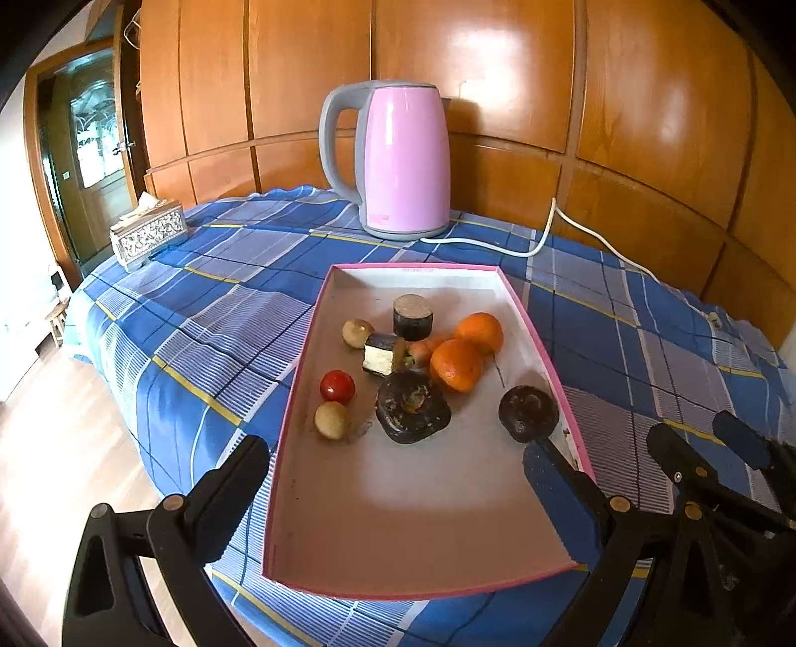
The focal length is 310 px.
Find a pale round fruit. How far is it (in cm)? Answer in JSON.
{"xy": [333, 421], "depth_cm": 18.7}
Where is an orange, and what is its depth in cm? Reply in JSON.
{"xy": [457, 362], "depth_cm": 20.9}
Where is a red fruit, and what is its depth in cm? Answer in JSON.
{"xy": [338, 387], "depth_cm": 21.0}
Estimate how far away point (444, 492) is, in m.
0.17
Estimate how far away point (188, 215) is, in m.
0.67
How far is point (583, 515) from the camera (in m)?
0.06
